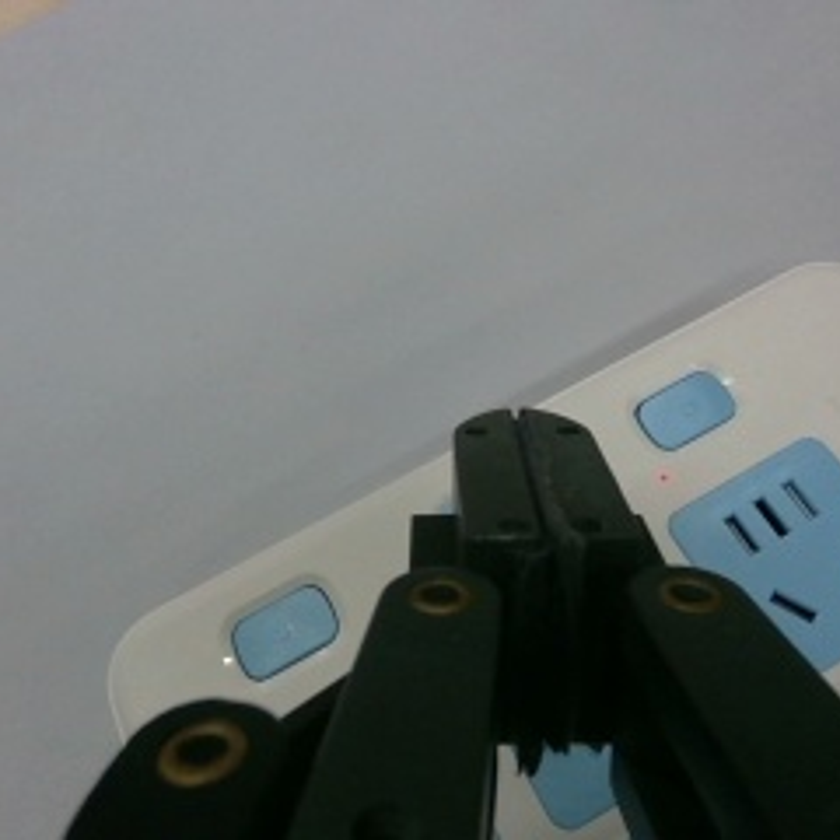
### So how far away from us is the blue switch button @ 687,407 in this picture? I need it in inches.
~5.7 in

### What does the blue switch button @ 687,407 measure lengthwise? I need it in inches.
~0.7 in

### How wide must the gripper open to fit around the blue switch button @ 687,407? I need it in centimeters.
~1.1 cm

